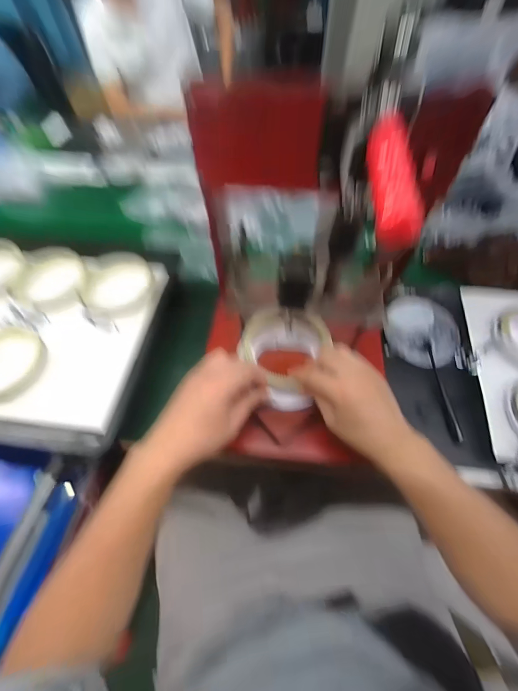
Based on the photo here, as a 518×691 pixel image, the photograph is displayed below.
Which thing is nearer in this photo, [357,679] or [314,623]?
[357,679]

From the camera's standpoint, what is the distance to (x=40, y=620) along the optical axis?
0.913 ft

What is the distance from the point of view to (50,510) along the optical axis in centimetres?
49.0

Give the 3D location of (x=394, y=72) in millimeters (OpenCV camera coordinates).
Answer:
(83, -167, 183)

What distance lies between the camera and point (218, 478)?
0.73 metres

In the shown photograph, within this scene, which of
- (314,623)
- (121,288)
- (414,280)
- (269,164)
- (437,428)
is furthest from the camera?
(414,280)

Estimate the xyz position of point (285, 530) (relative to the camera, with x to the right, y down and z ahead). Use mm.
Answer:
(71, 500, 809)

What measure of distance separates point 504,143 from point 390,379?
22.05 inches

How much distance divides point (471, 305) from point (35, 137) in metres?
1.22

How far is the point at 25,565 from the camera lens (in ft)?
1.47

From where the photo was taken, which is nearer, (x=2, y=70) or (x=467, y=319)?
(x=467, y=319)

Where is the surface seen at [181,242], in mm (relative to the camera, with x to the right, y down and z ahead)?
(-166, -222, 644)

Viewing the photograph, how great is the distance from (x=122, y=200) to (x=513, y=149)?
0.92 m

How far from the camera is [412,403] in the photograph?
49.4cm

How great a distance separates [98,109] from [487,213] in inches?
100.77

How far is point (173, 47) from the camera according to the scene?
109.7 cm

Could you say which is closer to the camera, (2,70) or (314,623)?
(314,623)

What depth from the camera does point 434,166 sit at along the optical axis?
0.880ft

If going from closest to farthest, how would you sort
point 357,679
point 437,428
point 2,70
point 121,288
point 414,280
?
point 357,679
point 437,428
point 121,288
point 414,280
point 2,70

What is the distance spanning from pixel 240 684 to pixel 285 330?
423 mm

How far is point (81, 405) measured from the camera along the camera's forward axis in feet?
1.58

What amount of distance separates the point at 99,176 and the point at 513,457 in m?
1.12

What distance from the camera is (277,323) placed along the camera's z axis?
0.44m
